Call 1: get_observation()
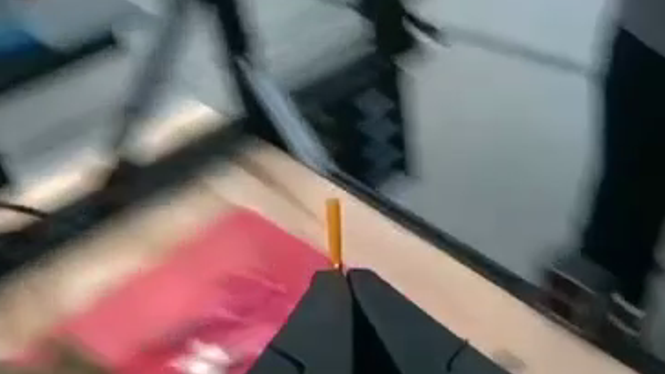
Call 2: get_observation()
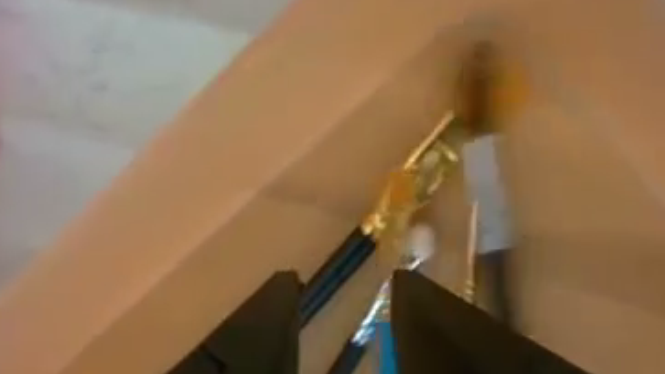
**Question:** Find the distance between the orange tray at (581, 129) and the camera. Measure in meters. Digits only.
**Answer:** 0.16

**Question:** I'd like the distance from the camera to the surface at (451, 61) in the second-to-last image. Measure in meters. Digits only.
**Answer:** 2.67

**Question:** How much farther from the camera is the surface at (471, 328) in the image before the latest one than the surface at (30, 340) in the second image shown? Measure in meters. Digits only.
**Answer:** 0.26

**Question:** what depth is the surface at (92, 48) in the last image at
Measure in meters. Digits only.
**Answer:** 0.20

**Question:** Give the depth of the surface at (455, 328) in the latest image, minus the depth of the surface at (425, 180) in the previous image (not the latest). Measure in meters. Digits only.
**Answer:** -1.95

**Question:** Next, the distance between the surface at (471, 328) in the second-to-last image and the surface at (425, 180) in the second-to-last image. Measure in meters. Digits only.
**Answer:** 1.58

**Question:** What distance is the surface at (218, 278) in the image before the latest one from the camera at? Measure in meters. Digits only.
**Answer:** 0.55

